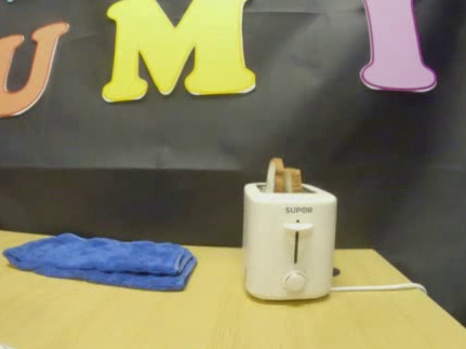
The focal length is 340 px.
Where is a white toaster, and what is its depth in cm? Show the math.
Pixel: (291, 217)
Edges: (243, 240), (334, 243)
Span in pixels = √((334 - 243)² + (243 - 240)²) = 91 px
Real span ≈ 12.4 cm
Depth = focal length · real span / span in pixels = 340 · 12.4 / 91 = 46.3 cm
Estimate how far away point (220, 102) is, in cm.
65.7
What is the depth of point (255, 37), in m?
0.618
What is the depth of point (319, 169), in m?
0.635
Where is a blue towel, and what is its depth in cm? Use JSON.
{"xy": [123, 264], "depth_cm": 53.9}
